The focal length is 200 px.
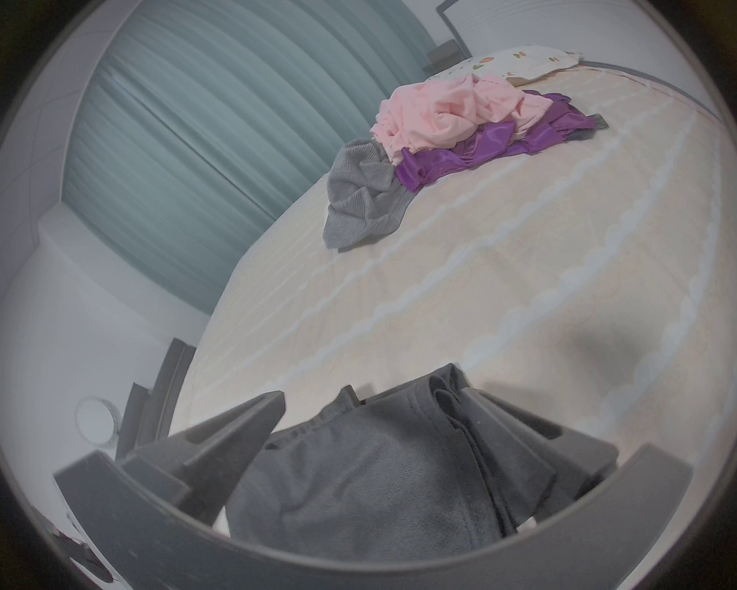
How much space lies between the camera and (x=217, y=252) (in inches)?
60.63

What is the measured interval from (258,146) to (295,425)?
1573mm

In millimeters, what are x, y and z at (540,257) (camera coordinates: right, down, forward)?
(128, -28, 118)

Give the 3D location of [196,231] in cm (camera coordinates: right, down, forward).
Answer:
(-149.9, -56.0, 135.1)

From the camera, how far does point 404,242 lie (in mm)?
224

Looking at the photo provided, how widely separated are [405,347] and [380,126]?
1.013 feet

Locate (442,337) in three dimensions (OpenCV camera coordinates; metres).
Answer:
(0.054, 0.030, 0.138)

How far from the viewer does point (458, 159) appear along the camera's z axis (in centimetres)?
22.2

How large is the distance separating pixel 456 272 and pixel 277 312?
306mm

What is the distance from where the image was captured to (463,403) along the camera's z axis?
0.09 meters

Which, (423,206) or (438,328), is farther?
(423,206)

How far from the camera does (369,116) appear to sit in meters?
1.02

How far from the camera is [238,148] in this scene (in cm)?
100.9

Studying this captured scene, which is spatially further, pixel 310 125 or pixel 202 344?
pixel 310 125

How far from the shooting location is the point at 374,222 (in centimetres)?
24.3

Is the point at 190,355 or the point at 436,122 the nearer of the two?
the point at 436,122

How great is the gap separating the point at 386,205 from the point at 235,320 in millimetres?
519

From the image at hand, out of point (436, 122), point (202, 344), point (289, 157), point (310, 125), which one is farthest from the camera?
point (289, 157)

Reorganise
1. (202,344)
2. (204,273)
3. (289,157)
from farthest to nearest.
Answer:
(204,273) → (289,157) → (202,344)

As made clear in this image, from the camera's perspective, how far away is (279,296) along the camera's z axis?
1.232 ft

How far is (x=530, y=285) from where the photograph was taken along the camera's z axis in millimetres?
114

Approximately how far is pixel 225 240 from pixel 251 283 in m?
1.29
